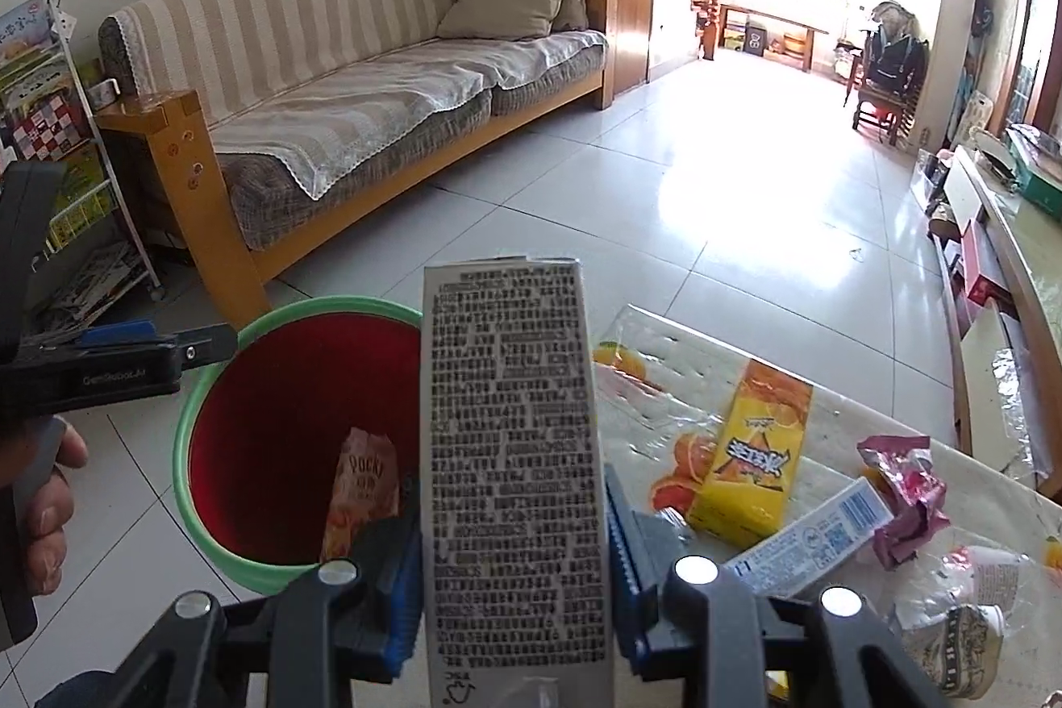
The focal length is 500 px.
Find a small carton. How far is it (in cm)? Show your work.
Position in the image: (513, 493)
Edges: (421, 510), (603, 500)
Size in the image = √((603 - 421)² + (510 - 500)²) = 182 px
Actual size ≈ 3.5 cm
Distance = focal length × actual size / size in the image = 500 × 3.5 / 182 = 9.6 cm
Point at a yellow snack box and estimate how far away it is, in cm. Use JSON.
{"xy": [746, 489], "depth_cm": 26.5}
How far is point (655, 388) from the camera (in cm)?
36.9
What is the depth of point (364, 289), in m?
1.164
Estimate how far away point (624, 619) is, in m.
0.075
